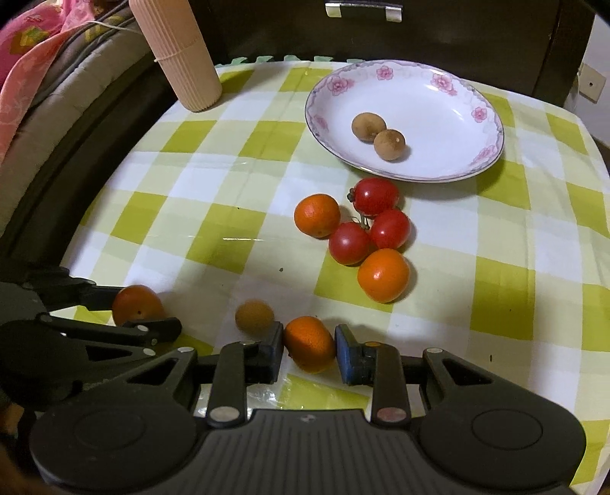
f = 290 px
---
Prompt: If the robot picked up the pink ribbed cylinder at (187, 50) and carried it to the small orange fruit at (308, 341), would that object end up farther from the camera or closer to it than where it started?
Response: closer

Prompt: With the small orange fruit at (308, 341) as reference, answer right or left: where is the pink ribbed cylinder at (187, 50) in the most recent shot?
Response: left

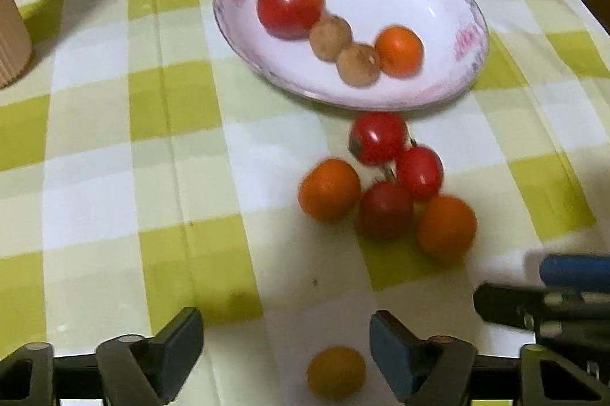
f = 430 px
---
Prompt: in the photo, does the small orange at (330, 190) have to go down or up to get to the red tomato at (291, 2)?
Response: up

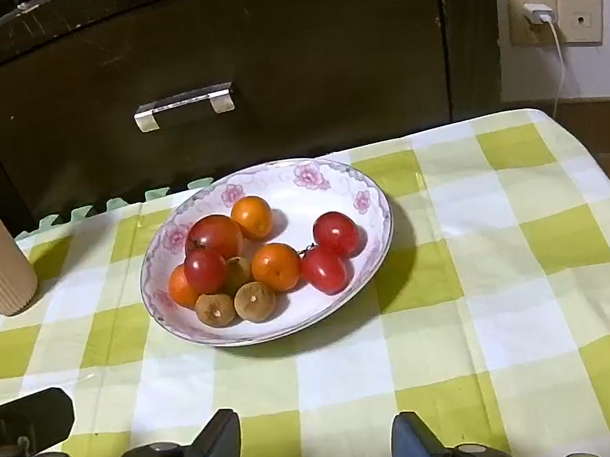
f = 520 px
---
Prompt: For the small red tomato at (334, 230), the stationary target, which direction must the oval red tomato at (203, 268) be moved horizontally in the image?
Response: right

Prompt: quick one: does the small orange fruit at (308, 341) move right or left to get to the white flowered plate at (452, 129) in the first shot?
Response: right

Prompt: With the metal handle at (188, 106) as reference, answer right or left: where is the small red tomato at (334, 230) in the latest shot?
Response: right

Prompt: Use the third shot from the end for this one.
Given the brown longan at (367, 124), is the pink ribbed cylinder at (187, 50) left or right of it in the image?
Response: left

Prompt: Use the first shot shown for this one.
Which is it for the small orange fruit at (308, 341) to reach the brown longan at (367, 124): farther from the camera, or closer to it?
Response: farther

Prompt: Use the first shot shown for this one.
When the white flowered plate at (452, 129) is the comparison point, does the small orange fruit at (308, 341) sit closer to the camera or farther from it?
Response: closer

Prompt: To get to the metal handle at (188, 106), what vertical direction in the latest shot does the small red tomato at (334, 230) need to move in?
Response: up

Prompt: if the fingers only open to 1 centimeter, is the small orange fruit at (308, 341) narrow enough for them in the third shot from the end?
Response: no

